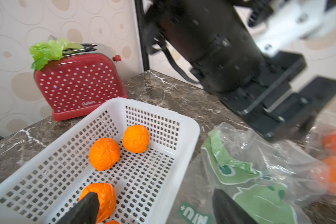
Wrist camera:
Measured left/right from the fingertips, the white perforated basket at (190, 134) sits 7.5 centimeters to the right.
The white perforated basket at (190, 134) sits 29.8 centimeters from the camera.
